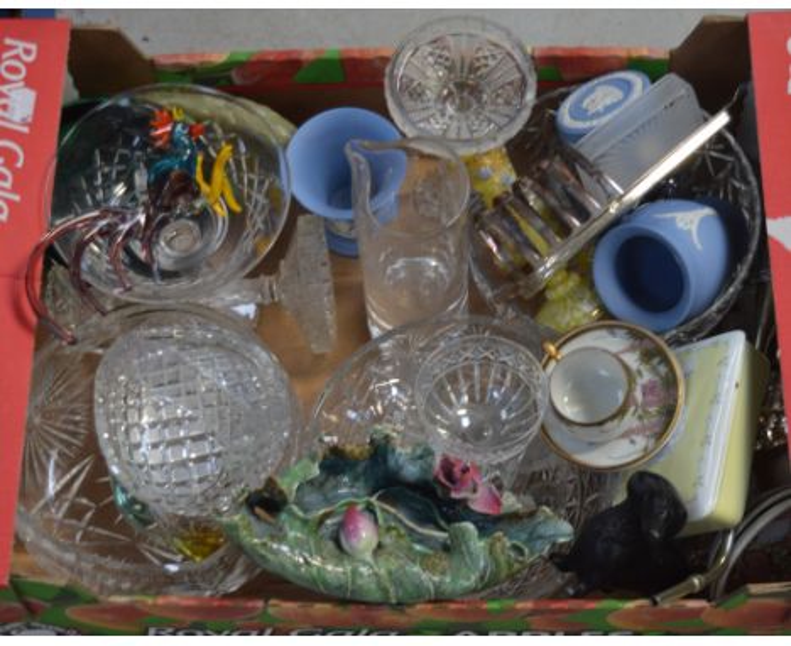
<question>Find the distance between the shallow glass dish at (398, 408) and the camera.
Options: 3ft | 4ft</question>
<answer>4ft</answer>
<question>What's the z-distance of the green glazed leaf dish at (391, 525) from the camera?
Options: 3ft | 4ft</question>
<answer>4ft</answer>
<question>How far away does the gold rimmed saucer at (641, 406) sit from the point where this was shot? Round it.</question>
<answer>4ft.</answer>
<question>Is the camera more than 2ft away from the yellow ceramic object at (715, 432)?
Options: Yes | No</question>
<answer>Yes</answer>
